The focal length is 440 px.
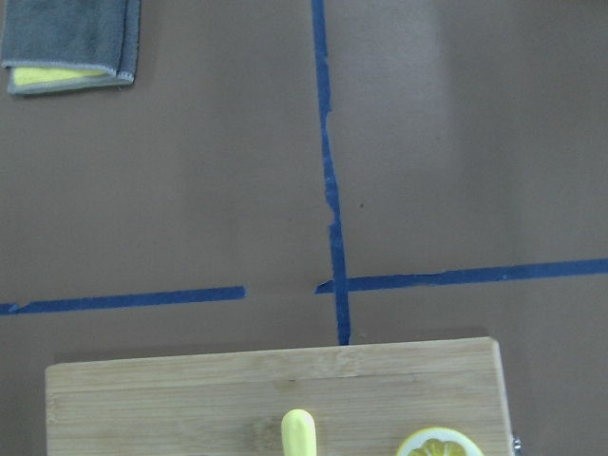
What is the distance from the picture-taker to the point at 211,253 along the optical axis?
34.1 centimetres

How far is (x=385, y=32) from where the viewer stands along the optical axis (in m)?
0.34

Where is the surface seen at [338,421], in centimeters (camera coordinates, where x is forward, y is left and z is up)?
(29.7, -2.3, -13.2)

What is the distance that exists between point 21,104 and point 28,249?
0.13 metres

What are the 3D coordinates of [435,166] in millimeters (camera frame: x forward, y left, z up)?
(320, -95, 44)

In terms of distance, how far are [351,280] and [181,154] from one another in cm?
16.8

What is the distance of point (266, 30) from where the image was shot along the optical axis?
35.3cm

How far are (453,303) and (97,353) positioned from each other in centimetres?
27.6

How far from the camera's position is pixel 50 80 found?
0.37 meters

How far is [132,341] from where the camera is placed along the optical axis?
0.34 metres

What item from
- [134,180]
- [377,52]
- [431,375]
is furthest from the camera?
[134,180]

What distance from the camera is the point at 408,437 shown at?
28.6 centimetres

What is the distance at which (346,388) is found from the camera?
0.981 feet

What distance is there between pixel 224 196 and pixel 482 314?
208mm

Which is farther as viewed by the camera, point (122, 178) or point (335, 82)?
point (122, 178)

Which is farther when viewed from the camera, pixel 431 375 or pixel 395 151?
pixel 395 151

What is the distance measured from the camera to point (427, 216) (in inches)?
12.49

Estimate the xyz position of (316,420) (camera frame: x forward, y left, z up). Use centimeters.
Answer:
(30.0, -0.8, -13.2)

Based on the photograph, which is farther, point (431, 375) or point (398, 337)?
point (398, 337)

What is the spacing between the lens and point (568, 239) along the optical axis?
30.0 cm

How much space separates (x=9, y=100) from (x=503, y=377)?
455mm

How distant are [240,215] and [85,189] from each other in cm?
13.6

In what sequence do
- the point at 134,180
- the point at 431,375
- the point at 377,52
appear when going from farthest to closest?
the point at 134,180
the point at 377,52
the point at 431,375
